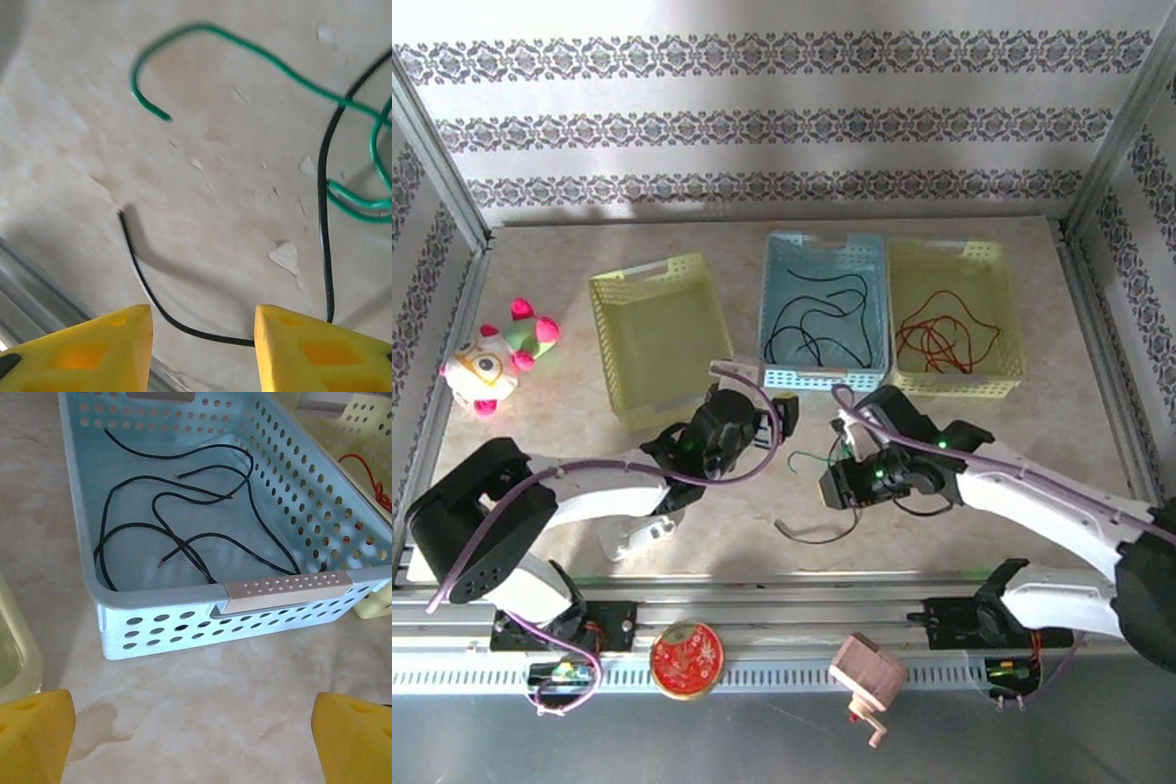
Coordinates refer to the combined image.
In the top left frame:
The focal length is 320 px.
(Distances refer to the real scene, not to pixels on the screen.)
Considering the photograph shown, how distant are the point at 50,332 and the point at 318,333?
217 millimetres

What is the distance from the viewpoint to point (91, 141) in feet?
0.641

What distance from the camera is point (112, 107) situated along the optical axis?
18.6 cm

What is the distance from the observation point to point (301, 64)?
0.137 metres

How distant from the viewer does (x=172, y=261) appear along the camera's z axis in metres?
0.176

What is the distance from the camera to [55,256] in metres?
0.221

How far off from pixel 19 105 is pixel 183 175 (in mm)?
136

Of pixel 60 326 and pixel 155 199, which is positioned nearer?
pixel 155 199

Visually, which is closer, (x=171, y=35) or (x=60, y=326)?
(x=171, y=35)

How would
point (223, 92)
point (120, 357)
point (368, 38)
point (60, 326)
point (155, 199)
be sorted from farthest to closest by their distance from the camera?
1. point (60, 326)
2. point (155, 199)
3. point (223, 92)
4. point (368, 38)
5. point (120, 357)

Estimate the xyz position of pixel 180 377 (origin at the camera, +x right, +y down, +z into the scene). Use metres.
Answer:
(-0.009, 0.104, 0.182)

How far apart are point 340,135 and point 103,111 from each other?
0.426 ft

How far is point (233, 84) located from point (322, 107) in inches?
1.68

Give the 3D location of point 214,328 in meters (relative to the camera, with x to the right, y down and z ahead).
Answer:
(0.010, 0.070, 0.169)

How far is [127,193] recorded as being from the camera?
186 millimetres

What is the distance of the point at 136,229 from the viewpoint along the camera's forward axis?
0.609 ft

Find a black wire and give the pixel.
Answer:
(324, 204)

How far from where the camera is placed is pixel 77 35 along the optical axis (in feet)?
0.630
